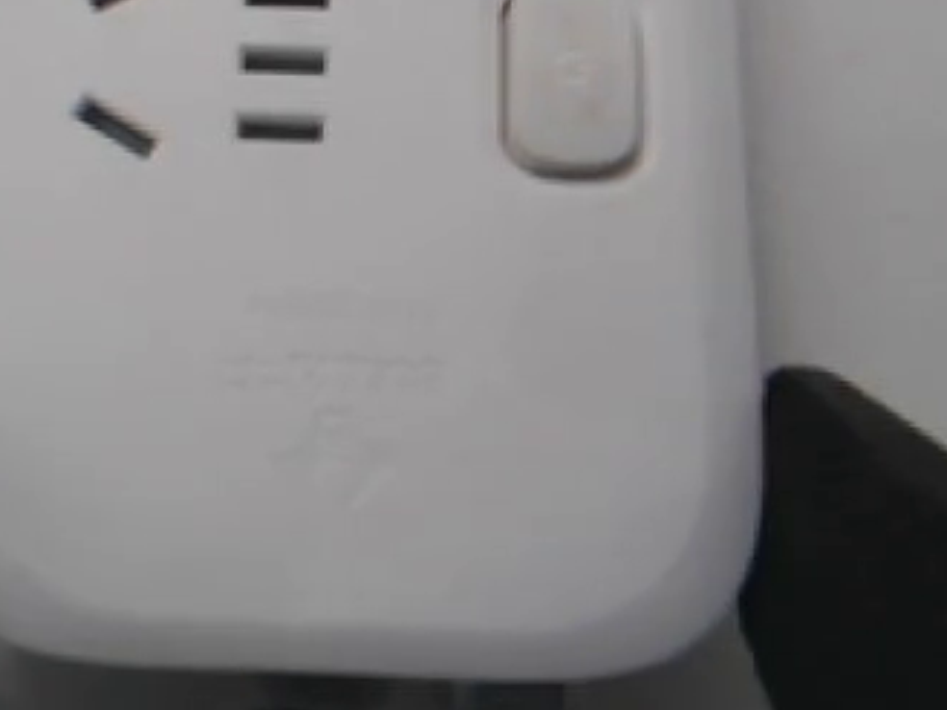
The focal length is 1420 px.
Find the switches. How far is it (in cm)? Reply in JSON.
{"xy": [567, 70], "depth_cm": 12.2}
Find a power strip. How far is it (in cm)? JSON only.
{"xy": [333, 243], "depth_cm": 11.6}
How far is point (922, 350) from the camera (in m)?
0.147
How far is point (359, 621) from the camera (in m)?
0.107
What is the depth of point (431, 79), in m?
0.121
